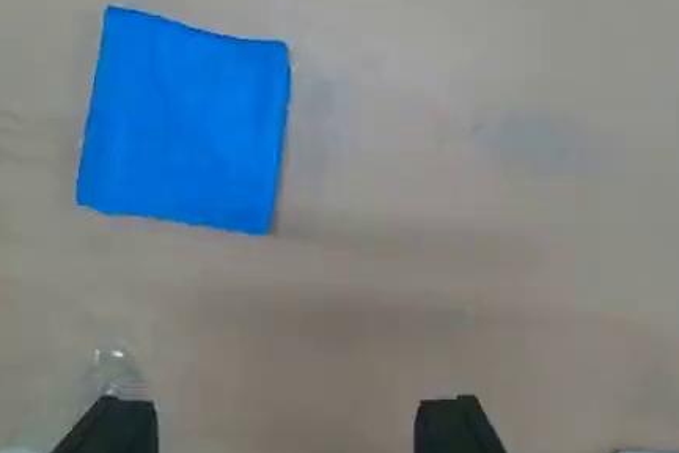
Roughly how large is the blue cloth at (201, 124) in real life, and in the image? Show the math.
Physical size ≈ 18.1 cm
Endpoints: (90, 106), (283, 138)
Size in pixels = sqrt((283 - 90)^2 + (138 - 106)^2) = 196 px
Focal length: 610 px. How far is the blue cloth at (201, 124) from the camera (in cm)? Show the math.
Depth = focal length * physical size / size in pixels = 610 * 18.1 / 196 = 56.3 cm
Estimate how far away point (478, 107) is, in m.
0.596
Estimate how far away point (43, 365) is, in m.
0.627
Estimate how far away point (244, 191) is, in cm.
57.5
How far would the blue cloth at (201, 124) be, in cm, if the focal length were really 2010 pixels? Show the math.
Depth = focal length * physical size / size in pixels = 2010 * 18.1 / 196 = 185.6 cm
